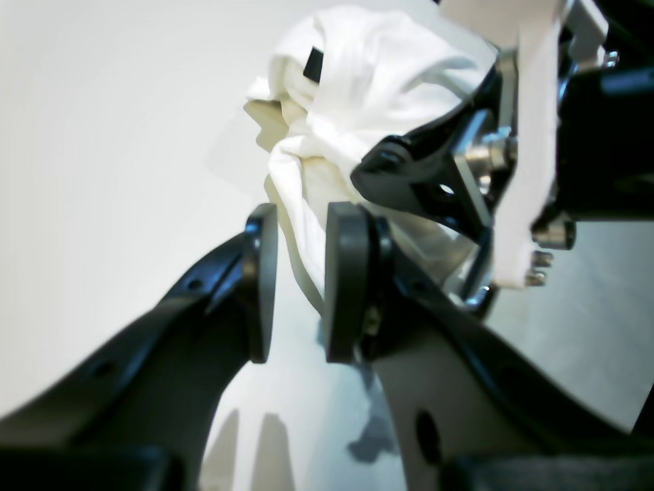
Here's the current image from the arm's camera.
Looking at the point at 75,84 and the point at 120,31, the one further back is the point at 120,31.
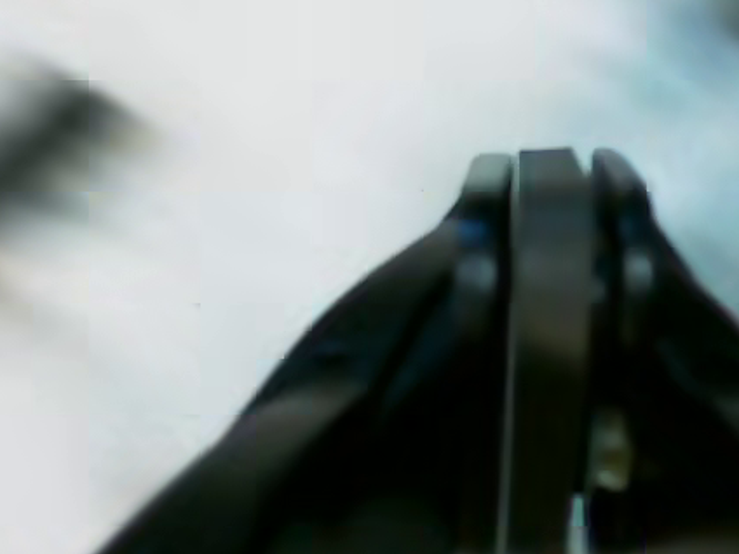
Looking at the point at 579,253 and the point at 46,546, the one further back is the point at 46,546.
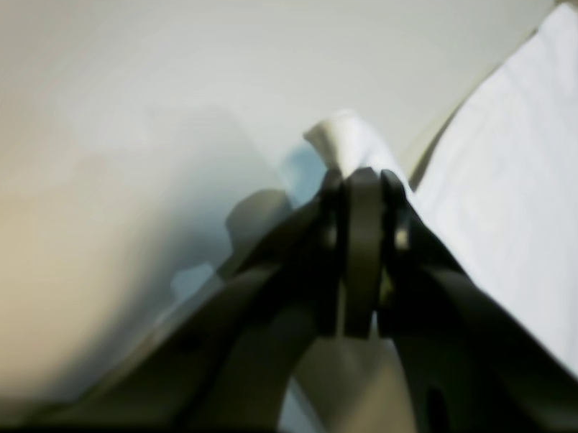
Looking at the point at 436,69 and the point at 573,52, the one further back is the point at 573,52.
